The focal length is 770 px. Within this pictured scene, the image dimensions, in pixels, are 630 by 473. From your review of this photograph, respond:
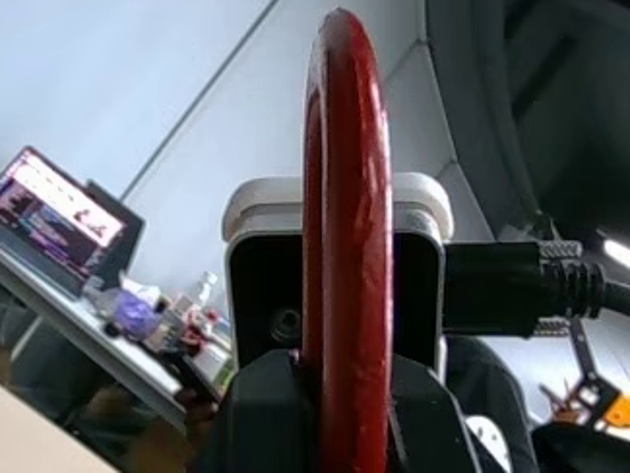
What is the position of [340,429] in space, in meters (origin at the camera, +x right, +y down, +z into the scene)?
(0.002, 0.016, 0.064)

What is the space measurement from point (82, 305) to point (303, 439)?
4.555ft

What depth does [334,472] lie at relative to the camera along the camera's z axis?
0.064 meters

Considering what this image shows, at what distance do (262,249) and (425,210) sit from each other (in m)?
0.034

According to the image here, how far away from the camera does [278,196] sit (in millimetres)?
164

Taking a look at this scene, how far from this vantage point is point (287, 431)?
67 millimetres

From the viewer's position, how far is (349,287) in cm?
6.4

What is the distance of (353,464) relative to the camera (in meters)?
0.064

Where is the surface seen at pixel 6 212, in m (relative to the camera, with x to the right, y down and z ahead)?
(-0.636, -0.051, 1.553)

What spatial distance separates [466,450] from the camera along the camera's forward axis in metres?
0.067

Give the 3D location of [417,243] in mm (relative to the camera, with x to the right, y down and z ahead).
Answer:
(19, 2, 147)

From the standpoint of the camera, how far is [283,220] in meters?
0.160

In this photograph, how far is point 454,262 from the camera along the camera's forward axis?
16.4cm

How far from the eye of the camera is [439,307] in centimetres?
15.2
